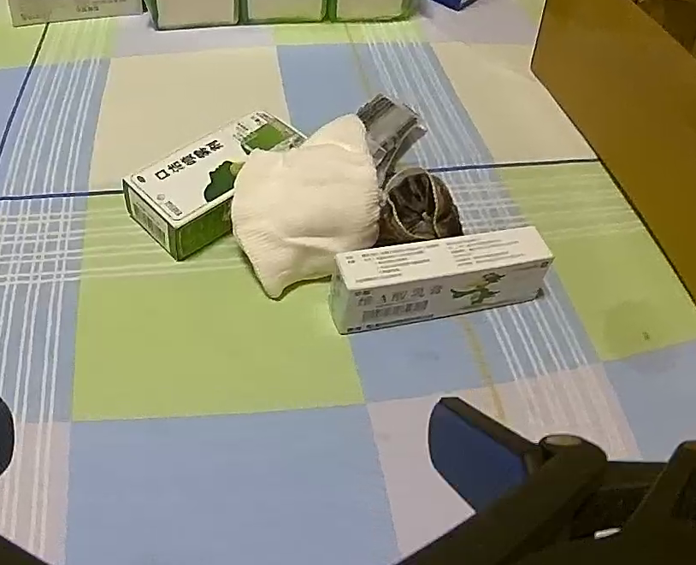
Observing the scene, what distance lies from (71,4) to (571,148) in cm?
46.7

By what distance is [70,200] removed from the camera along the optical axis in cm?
38.9

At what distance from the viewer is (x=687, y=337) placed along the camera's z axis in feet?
1.239

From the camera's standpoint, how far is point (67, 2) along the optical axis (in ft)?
1.698

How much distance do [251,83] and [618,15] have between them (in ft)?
0.971

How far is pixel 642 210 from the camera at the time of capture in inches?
17.40

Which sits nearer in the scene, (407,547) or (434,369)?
(407,547)

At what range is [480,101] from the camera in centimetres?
51.7

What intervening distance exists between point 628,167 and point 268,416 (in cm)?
32.7

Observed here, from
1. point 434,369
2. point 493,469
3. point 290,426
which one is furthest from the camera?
point 434,369

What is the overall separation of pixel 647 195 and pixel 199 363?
33.4 centimetres

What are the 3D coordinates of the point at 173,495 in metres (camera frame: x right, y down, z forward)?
(-0.077, 0.099, 0.276)

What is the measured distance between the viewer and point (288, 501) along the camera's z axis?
0.282 meters

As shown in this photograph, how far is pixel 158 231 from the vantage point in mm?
364

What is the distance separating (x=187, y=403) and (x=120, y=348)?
5.1cm

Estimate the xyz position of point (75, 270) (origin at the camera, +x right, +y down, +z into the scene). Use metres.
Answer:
(-0.160, -0.006, 0.353)

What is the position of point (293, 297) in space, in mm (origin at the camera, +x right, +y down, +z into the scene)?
(-31, 8, 362)

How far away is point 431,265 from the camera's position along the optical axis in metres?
0.338

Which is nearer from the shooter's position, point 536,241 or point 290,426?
point 290,426

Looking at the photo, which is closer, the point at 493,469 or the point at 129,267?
the point at 493,469

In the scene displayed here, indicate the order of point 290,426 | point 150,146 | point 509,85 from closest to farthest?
point 290,426, point 150,146, point 509,85

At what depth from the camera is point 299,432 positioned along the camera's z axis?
0.306 m

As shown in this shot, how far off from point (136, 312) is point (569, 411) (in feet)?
0.808
